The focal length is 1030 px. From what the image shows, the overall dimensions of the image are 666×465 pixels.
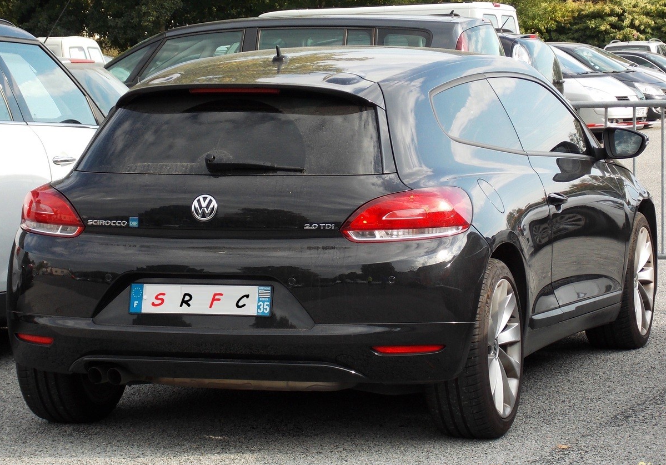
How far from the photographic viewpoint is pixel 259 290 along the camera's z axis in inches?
150

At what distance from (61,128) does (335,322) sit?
312 cm

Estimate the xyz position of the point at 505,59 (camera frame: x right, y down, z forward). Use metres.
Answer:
(0.89, -0.89, 5.34)

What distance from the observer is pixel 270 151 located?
3.95 m

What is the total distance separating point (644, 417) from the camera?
4.57 metres

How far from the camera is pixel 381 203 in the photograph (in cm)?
381

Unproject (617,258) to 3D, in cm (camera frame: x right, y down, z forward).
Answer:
(156, 14, 566)

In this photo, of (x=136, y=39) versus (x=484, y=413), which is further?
(x=136, y=39)

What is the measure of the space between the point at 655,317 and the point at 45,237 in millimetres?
4238

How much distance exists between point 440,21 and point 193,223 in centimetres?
571

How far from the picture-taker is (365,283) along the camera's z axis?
3.76 m

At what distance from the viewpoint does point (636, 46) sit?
1316 inches

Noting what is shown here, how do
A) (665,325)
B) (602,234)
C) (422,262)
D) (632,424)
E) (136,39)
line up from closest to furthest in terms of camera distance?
(422,262)
(632,424)
(602,234)
(665,325)
(136,39)

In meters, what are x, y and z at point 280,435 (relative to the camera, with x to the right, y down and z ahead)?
(-0.22, 0.86, 4.37)

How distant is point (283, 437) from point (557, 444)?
1130mm

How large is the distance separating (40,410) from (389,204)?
1.86 m

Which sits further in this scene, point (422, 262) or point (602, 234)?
point (602, 234)

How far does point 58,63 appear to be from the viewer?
667 cm

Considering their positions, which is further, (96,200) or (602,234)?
(602,234)

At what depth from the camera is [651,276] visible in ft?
20.5

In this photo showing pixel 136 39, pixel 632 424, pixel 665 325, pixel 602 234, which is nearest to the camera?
pixel 632 424

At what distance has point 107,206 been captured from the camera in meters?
4.03

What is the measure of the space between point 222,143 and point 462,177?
38.1 inches
